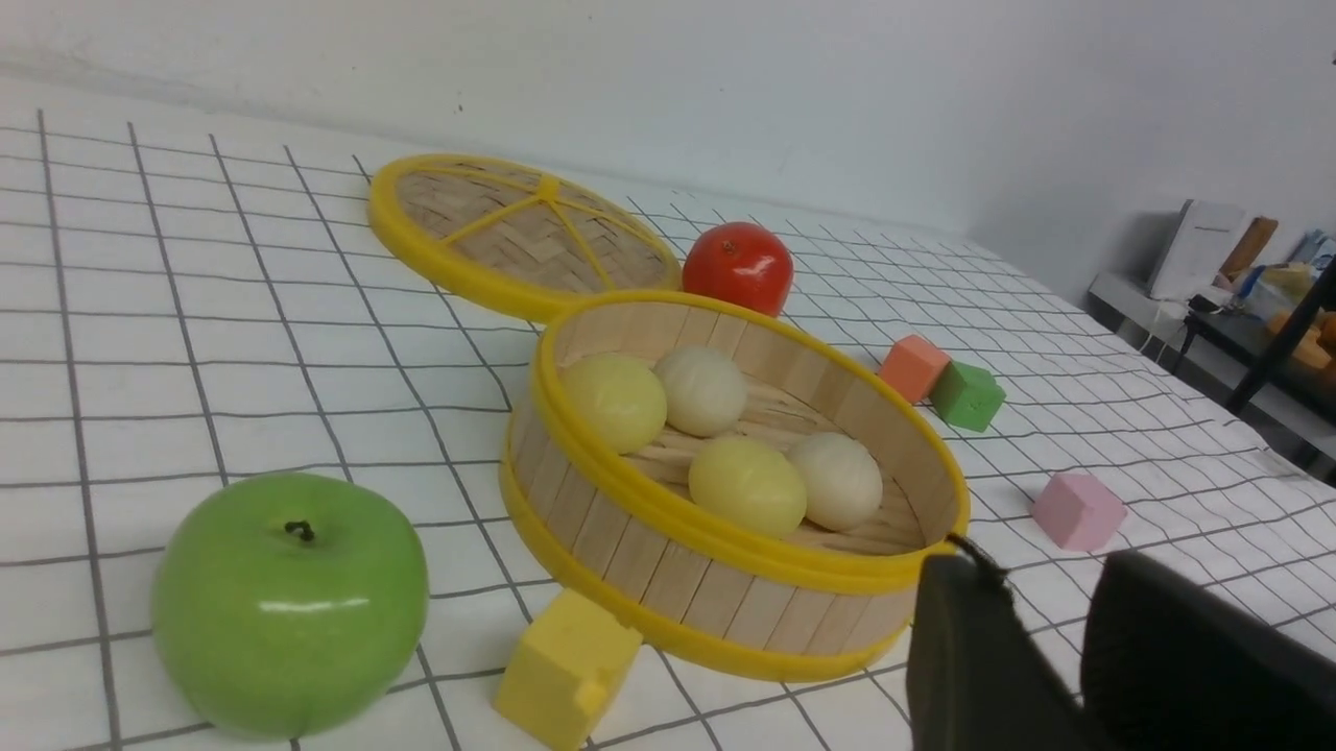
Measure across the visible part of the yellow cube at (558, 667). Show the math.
Actual size ≈ 3.8 cm
Edges: (520, 642), (610, 700)
Size in the image = √((610 − 520)² + (700 − 642)²) = 107 px
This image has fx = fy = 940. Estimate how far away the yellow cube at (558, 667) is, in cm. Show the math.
Depth = focal length × actual size / size in the image = 940 × 3.8 / 107 = 33.4 cm
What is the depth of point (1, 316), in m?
0.401
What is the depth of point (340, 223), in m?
0.584
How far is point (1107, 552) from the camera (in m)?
0.597
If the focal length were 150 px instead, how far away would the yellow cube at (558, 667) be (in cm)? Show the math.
Depth = focal length × actual size / size in the image = 150 × 3.8 / 107 = 5.3 cm
